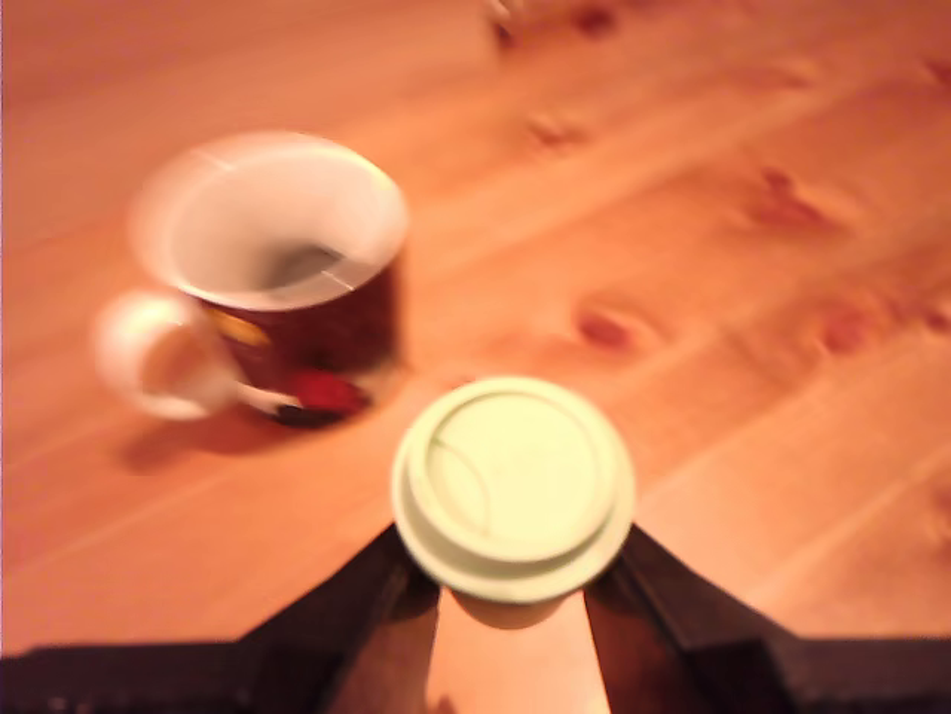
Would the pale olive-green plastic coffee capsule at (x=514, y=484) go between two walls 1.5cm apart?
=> no
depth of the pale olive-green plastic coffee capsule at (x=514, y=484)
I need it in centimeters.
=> The depth of the pale olive-green plastic coffee capsule at (x=514, y=484) is 9.3cm.
